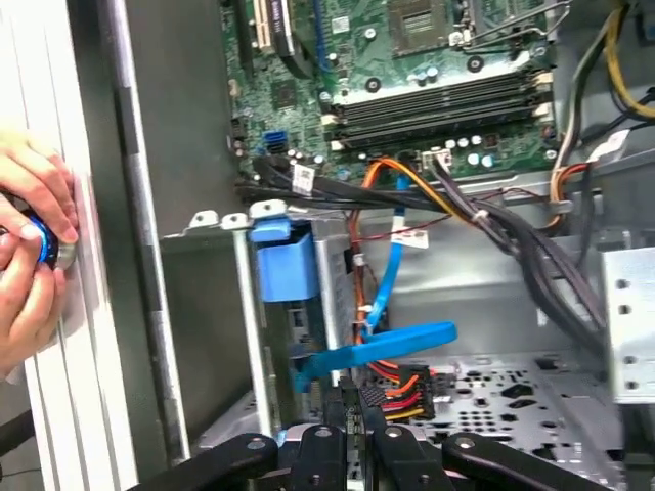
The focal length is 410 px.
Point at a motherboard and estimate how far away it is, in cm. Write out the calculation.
Position in the image: (342, 84)
Edge pixels: (229, 91), (551, 91)
Apparent size = 551 - 229 = 322 px
Physical size ~ 24.1 cm
Distance = focal length * physical size / apparent size = 410 * 24.1 / 322 = 30.7 cm
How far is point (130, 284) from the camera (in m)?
0.19
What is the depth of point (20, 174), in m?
0.36
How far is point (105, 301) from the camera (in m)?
0.41
